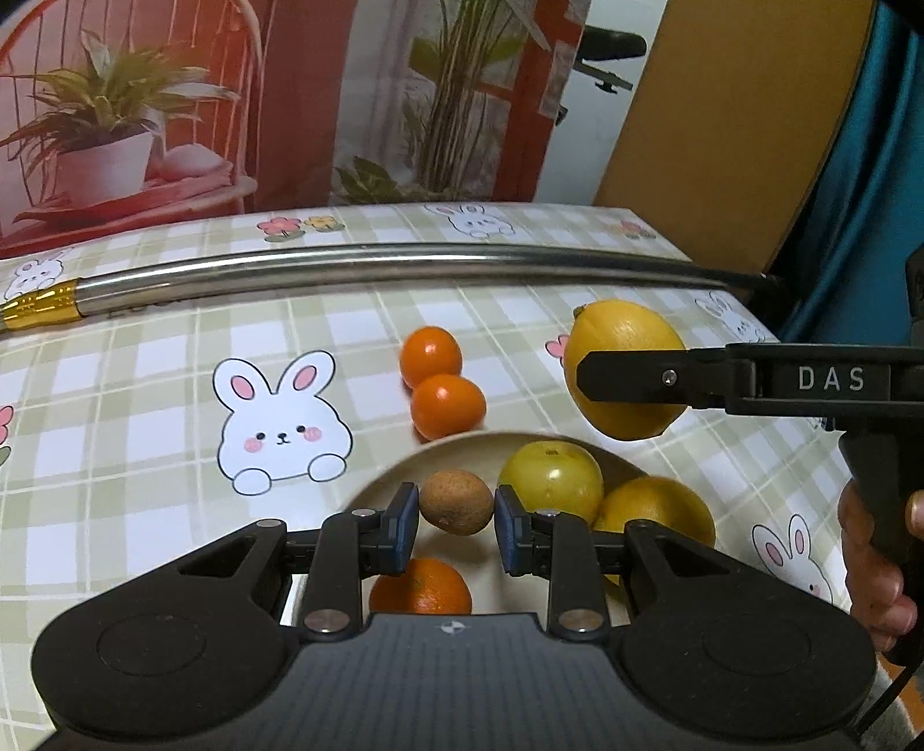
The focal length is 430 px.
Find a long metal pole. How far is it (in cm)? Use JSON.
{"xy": [376, 263], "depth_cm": 28.7}
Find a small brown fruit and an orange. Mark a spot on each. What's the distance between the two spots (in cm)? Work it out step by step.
Small brown fruit: pixel (457, 501), depth ≈ 13.4 cm
Orange: pixel (422, 587), depth ≈ 13.4 cm
Offset in the image plane ≈ 3.3 cm
Depth offset = 13.4 − 13.4 = 0.0 cm
Straight-line distance = √(offset in the image plane² + depth offset²) = √(3.3² + 0.0²) = 3.3 cm
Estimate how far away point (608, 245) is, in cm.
45.4
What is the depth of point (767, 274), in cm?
52.5
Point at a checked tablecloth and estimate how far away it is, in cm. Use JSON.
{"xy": [145, 376], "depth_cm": 20.1}
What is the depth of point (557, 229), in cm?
45.2
